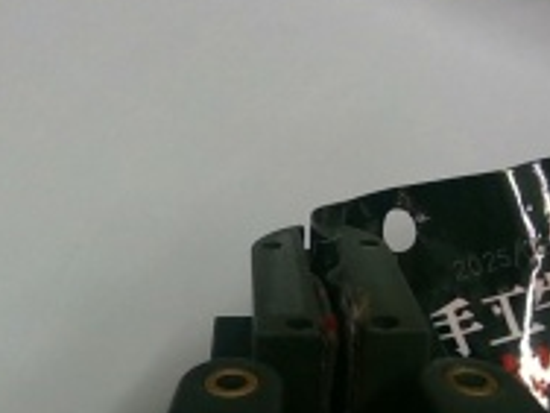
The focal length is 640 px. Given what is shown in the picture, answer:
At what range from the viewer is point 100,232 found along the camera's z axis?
0.187 m

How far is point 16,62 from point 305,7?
0.363 feet

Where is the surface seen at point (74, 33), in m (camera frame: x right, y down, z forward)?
(-0.075, -0.064, 0.242)

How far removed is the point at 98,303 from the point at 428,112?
12.5 cm

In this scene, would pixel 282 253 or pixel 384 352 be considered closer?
pixel 384 352

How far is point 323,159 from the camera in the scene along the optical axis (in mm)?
206

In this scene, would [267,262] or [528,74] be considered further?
[528,74]

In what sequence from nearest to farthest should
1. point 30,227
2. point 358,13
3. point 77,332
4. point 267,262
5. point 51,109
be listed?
point 267,262
point 77,332
point 30,227
point 51,109
point 358,13

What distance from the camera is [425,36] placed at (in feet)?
0.802

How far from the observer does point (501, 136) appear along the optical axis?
0.214 m

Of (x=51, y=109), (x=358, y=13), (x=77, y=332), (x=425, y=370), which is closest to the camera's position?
(x=425, y=370)

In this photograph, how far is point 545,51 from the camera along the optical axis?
0.240 meters

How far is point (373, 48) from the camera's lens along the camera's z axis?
239 millimetres

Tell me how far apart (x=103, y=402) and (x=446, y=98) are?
0.150m

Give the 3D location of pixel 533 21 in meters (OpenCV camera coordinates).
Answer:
(0.098, -0.069, 0.250)

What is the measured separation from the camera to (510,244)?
0.366 feet

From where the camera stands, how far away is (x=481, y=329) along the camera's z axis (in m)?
0.105

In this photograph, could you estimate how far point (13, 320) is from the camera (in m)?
0.169

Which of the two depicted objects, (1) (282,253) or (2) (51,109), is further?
(2) (51,109)

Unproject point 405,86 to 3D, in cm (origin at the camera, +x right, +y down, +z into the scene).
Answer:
(4.5, -4.1, 22.8)

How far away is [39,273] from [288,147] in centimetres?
8.6

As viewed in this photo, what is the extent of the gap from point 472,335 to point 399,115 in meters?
0.126

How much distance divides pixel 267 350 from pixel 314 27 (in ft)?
0.617
